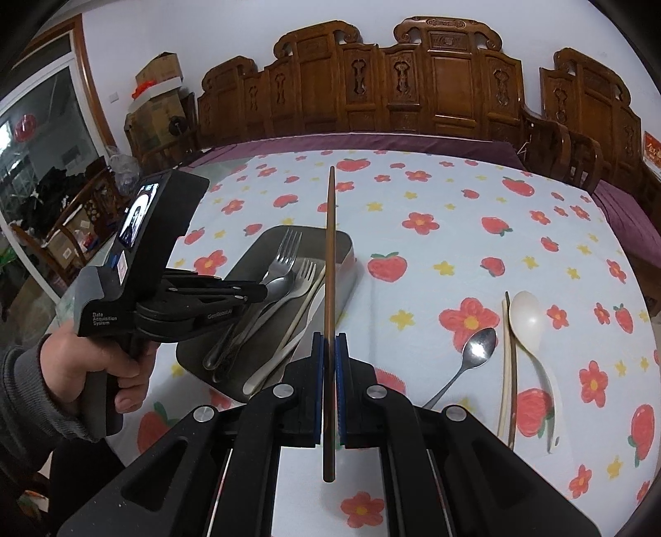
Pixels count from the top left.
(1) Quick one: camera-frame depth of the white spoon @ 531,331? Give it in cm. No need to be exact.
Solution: 20 cm
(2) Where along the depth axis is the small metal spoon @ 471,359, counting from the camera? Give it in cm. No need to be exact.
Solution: 20 cm
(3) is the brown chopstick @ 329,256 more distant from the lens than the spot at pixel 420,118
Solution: no
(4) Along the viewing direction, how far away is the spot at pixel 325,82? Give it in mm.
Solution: 1058 mm
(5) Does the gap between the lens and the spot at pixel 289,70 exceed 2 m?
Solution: no
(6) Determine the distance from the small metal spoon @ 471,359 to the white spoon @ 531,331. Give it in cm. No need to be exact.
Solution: 8 cm
